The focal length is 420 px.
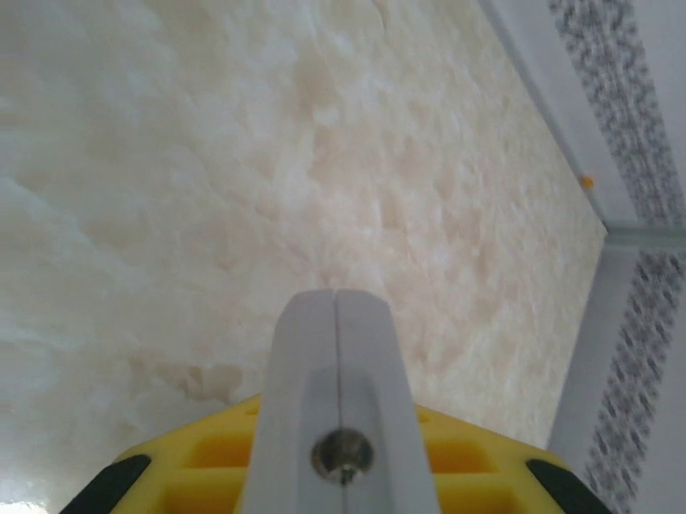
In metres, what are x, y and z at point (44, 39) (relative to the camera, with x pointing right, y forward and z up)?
(-0.139, 0.199, 0.106)

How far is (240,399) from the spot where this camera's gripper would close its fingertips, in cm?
21.3

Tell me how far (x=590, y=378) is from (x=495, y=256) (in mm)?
391

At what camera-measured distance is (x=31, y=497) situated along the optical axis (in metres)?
0.212

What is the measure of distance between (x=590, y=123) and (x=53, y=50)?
0.619 m

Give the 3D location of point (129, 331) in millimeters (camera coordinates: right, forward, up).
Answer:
(-116, 236, -40)

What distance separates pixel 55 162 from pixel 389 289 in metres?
0.263

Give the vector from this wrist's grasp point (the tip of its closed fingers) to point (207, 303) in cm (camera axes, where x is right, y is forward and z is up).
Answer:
(-8.2, 17.2, 0.7)

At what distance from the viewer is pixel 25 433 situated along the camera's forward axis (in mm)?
208

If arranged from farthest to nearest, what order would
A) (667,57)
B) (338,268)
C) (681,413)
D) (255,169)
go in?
(681,413) > (667,57) > (338,268) > (255,169)

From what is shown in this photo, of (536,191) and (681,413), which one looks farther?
(681,413)

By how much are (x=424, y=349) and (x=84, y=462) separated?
0.296 metres

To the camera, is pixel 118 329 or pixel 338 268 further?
pixel 338 268

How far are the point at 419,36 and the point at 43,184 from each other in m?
0.316

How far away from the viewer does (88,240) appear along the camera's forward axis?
0.718 ft

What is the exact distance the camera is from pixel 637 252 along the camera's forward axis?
2.454 feet

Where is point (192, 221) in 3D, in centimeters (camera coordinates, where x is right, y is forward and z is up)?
(-8.7, 25.4, 2.4)

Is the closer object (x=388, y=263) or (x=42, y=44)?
(x=42, y=44)

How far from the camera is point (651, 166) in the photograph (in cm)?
60.5

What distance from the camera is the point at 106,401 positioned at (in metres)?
0.231

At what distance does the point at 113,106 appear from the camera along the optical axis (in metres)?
0.220

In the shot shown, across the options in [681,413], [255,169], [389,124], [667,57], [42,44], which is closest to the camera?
[42,44]

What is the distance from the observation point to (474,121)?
0.437 m

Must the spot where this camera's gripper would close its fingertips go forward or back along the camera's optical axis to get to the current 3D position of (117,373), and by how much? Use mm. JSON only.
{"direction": "forward", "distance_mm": 140}

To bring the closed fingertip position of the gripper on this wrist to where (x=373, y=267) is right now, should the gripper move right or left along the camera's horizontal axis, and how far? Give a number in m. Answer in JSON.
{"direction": "right", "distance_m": 0.031}

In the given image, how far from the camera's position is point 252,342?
0.947ft

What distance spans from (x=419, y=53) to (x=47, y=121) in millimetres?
296
